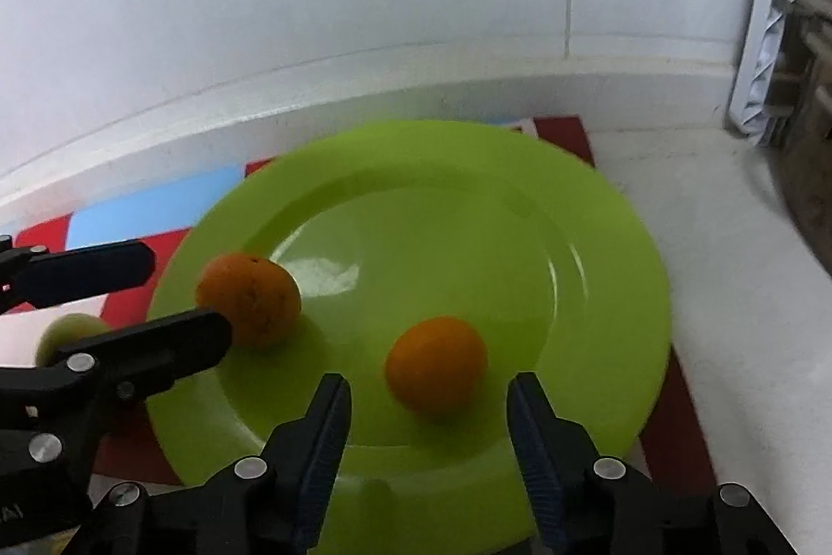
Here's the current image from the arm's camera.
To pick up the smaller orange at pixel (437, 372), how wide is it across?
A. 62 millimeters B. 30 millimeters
B.
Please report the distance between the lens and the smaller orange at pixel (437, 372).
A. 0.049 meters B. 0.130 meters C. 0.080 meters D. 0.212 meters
B.
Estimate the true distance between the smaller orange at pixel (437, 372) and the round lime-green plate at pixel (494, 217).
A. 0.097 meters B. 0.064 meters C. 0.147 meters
A.
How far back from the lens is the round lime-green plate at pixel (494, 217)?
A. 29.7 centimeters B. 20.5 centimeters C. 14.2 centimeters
B.
